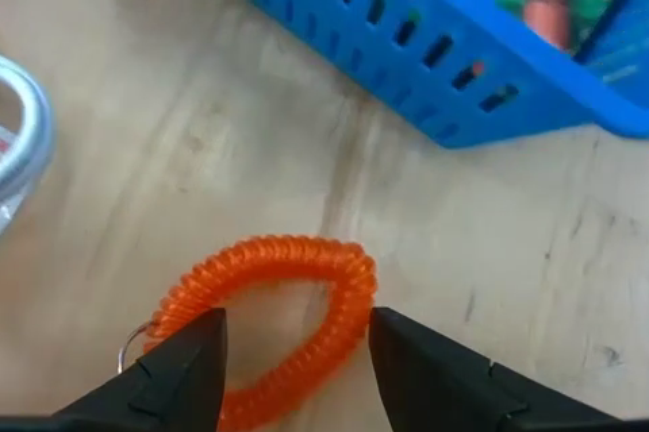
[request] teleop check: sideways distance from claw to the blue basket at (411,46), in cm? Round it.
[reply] Right by 2 cm
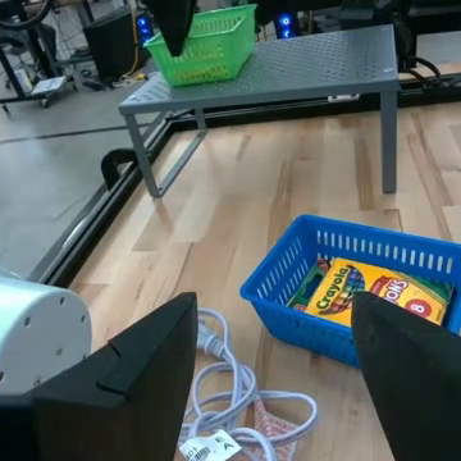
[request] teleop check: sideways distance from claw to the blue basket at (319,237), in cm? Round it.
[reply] Right by 6 cm
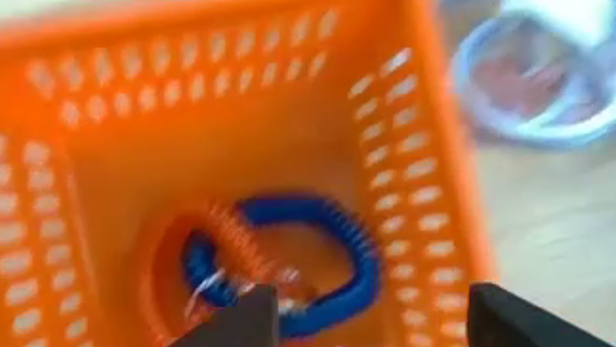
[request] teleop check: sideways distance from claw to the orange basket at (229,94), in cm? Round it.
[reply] Left by 4 cm
